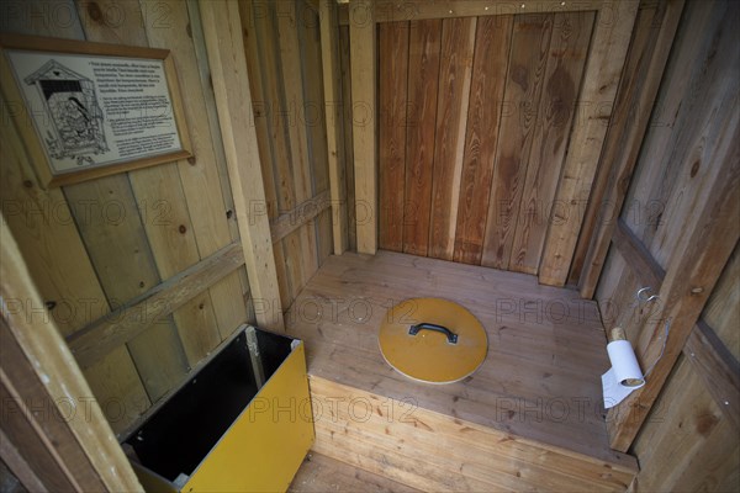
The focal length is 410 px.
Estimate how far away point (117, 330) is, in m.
0.935
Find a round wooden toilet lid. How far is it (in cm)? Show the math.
Location: (433, 340)
Edges: (380, 329), (487, 350)
Size in pixels = √((487 − 380)² + (350 − 329)²) = 109 px
Actual size ≈ 37.6 cm
Distance from the camera = focal length × actual size ÷ size in pixels = 410 × 37.6 ÷ 109 = 141.4 cm
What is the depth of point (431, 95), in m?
1.621
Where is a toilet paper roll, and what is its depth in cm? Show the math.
Location: (620, 374)
Edges: (616, 404), (625, 340)
Size in pixels = √((625 − 616)² + (404 − 340)²) = 65 px
Actual size ≈ 15.8 cm
Distance from the camera = focal length × actual size ÷ size in pixels = 410 × 15.8 ÷ 65 = 99.7 cm
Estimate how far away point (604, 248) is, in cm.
148.3
